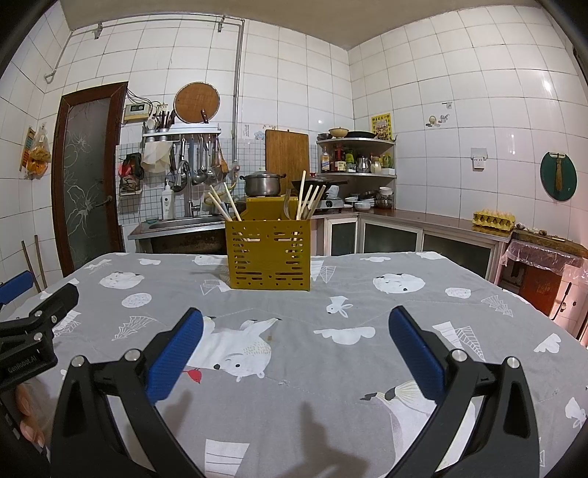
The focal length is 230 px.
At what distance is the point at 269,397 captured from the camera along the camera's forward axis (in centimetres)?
17.5

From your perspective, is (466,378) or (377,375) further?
(377,375)

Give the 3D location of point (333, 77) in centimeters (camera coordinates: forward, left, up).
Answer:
(198.8, -42.2, 180.1)

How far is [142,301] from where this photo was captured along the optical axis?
33.2cm

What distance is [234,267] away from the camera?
0.410m

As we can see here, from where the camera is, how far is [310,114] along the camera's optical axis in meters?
1.945

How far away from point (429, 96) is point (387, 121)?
0.524m

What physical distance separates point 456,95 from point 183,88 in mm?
2175

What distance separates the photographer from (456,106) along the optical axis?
1.227 metres

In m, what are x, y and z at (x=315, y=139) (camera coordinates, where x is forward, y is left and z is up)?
(2.027, -0.200, 0.982)

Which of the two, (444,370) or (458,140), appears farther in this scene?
(458,140)

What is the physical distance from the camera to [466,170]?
4.329ft

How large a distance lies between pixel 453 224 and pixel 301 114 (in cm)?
160.7

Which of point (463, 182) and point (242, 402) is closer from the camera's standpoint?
point (242, 402)

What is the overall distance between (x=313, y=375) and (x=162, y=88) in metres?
1.966

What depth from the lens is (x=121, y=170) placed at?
3.949ft

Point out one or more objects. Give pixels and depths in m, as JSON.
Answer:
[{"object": "yellow utensil caddy", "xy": [268, 256], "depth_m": 0.402}]

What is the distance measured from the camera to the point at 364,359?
0.223m
